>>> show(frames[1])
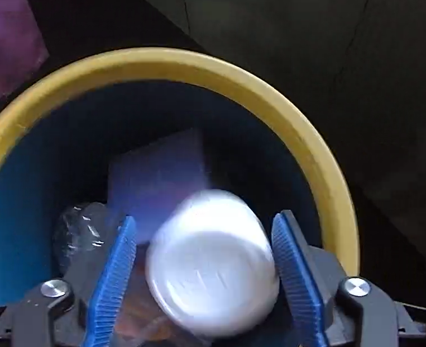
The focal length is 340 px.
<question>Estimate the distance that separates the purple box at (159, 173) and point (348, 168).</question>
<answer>58.4 centimeters.</answer>
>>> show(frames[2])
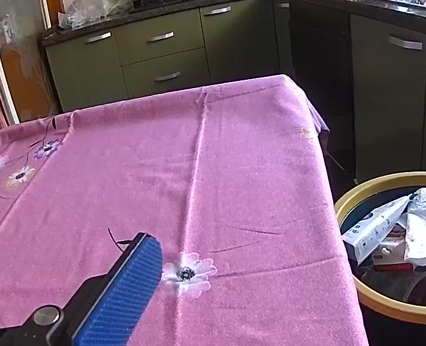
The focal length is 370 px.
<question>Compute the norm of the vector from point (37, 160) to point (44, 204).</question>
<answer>16.6 centimeters.</answer>
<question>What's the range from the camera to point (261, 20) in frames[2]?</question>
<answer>186.6 centimeters.</answer>
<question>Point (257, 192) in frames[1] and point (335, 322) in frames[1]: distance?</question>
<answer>16.5 centimeters.</answer>
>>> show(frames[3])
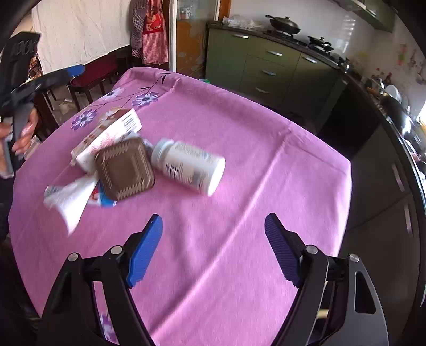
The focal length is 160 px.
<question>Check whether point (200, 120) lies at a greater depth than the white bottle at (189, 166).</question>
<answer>Yes.</answer>
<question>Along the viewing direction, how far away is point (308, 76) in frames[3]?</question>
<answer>109.0 centimeters.</answer>
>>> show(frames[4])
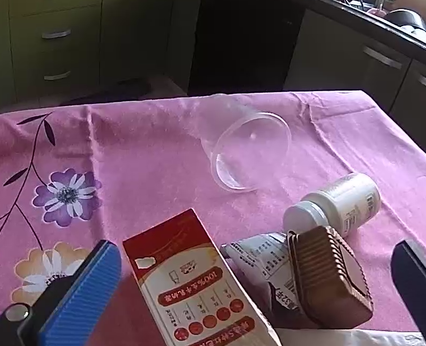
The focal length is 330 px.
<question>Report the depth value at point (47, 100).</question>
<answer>152.3 centimeters.</answer>
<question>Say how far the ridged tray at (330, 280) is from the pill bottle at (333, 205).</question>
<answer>7.9 centimeters.</answer>
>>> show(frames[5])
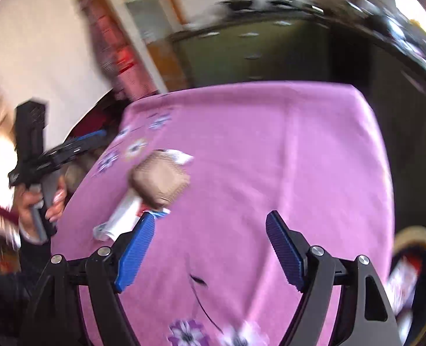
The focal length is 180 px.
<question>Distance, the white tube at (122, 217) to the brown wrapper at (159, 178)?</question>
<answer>6.8 centimeters.</answer>
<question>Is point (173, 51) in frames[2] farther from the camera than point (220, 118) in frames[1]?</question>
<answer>Yes.</answer>
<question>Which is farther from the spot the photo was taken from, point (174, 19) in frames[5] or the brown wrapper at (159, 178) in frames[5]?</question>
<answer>Point (174, 19) in frames[5].</answer>
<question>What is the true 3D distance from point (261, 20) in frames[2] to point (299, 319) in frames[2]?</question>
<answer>187.5 centimeters.</answer>
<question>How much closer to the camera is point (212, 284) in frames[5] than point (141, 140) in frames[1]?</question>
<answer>9.0 centimeters.</answer>
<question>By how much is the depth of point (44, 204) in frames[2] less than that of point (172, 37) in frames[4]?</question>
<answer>115.8 centimeters.</answer>
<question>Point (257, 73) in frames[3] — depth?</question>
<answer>130.4 centimeters.</answer>
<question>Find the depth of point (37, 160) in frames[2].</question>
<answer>63.0 centimeters.</answer>
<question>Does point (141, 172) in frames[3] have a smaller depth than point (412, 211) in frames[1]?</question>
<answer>Yes.</answer>
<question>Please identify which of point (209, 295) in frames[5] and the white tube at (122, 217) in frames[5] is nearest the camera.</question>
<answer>Point (209, 295) in frames[5].</answer>
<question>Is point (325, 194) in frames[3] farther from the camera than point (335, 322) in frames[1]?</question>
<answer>Yes.</answer>
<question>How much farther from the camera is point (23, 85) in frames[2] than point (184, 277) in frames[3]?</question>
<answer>139.2 centimeters.</answer>
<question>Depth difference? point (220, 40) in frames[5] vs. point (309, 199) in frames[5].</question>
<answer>107.4 centimeters.</answer>
